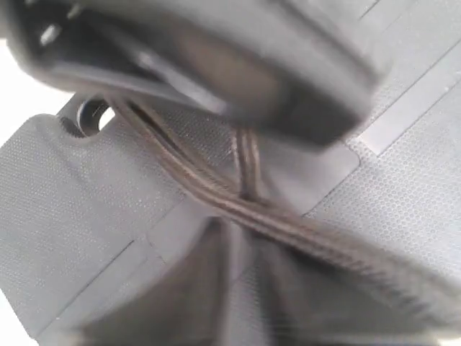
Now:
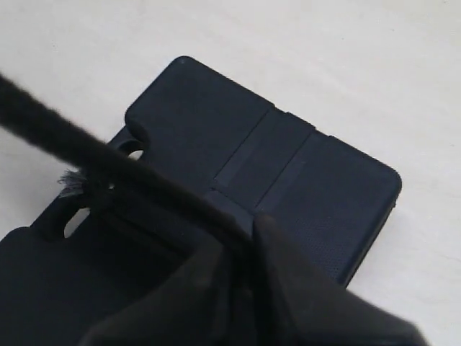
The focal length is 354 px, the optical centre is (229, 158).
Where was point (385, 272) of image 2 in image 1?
out of view
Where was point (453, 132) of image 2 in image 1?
out of view
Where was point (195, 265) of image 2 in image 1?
on the gripper
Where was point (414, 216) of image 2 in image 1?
out of view
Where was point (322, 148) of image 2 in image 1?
out of view
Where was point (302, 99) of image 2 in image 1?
out of view
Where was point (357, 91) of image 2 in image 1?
out of view
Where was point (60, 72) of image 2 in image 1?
out of view
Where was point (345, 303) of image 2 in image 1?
on the gripper
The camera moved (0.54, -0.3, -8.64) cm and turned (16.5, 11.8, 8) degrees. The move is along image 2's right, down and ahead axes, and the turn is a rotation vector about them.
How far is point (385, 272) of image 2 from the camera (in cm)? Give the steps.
Match in image 1: out of view, so can't triangulate
Depth ≈ 28.1 cm
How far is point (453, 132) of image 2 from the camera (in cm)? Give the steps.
Match in image 1: out of view, so can't triangulate
Depth ≈ 32.9 cm
